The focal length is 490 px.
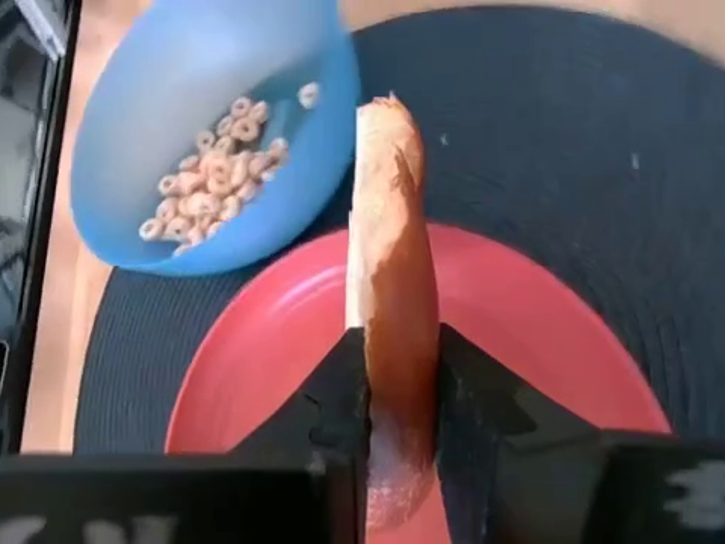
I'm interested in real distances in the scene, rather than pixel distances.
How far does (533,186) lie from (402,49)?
0.367 ft

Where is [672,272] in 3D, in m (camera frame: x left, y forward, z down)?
(-0.106, 0.172, 0.000)

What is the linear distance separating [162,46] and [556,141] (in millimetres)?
230

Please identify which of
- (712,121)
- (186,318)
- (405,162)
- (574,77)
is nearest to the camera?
(405,162)

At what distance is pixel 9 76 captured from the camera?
1.747 ft

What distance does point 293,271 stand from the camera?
0.720ft

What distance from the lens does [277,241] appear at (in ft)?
0.729

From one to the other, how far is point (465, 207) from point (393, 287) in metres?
0.137

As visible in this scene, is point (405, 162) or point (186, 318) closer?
point (405, 162)

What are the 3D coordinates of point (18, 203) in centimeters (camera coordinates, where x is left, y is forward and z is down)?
(31.7, 42.7, -6.3)

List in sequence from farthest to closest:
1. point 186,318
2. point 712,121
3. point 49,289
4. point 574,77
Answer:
point 49,289
point 186,318
point 574,77
point 712,121

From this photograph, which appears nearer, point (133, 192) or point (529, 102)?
point (529, 102)

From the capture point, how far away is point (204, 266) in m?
0.218

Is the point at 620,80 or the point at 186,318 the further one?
the point at 186,318

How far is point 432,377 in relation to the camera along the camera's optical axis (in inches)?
3.36

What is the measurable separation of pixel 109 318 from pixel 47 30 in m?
0.340

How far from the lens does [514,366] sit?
0.565 ft

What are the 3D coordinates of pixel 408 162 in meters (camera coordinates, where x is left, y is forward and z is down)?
(-0.009, 0.096, -0.021)

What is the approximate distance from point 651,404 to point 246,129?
0.246 meters

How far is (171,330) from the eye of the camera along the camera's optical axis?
28.5 centimetres

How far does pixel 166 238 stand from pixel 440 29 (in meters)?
0.183

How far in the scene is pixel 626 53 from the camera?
201 mm

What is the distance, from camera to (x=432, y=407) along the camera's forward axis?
8.6 cm
